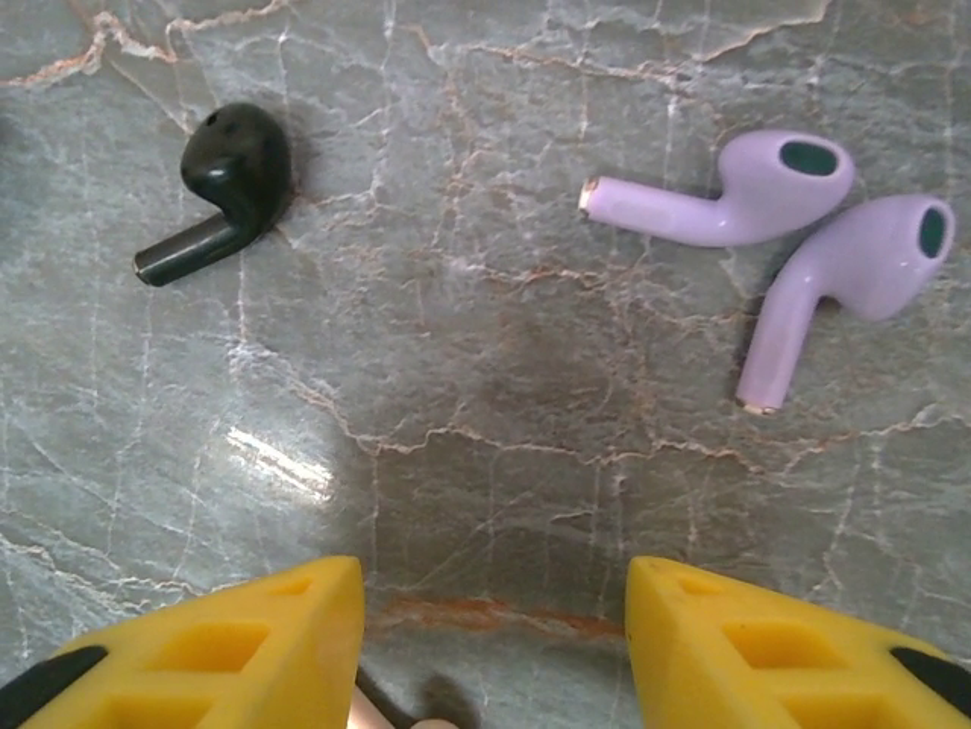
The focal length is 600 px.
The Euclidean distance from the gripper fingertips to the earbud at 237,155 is 0.07 metres.
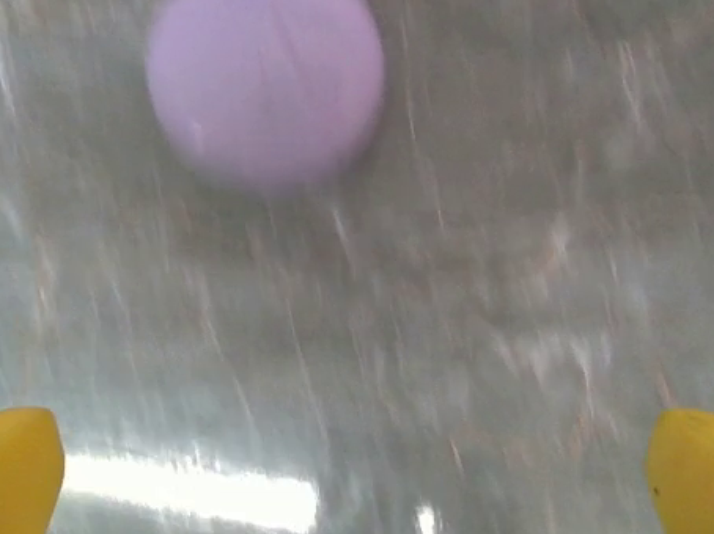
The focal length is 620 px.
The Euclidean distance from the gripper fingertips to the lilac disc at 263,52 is 0.07 metres.
